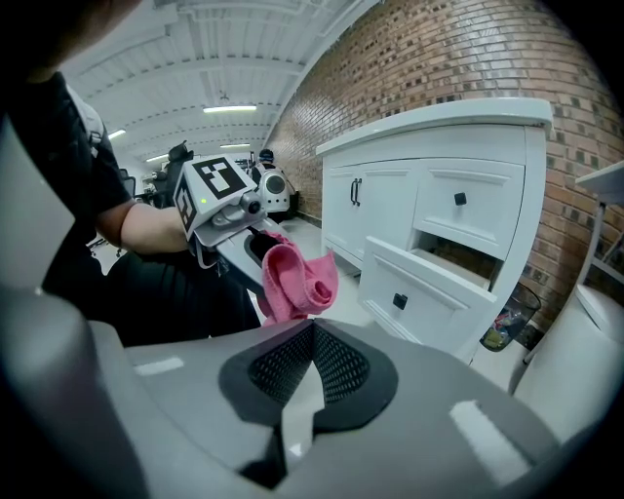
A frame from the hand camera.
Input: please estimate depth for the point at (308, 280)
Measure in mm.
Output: Looks like 128 mm.
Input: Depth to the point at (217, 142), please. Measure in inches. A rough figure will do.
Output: About 159 in from the camera.
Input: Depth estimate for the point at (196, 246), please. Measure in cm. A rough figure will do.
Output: About 14 cm.
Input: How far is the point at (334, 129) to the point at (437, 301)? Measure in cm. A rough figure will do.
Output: The distance is about 183 cm.
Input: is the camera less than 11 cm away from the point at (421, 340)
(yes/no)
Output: No
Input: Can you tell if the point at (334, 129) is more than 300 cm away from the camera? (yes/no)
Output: No
